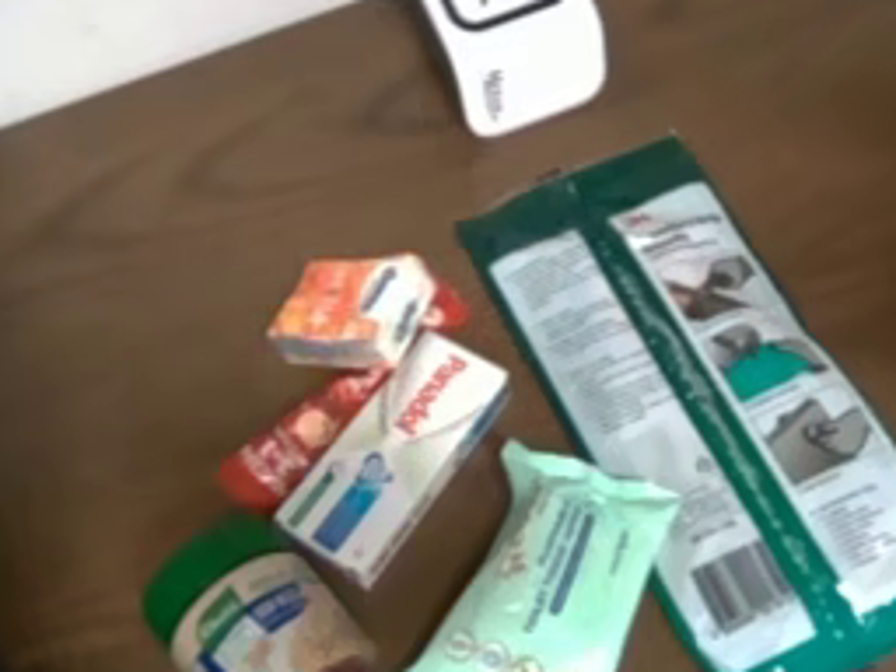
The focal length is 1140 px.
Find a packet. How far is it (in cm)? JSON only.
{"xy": [516, 670], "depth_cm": 47.5}
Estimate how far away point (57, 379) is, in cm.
60.4
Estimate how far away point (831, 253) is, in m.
0.605
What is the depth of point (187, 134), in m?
0.692
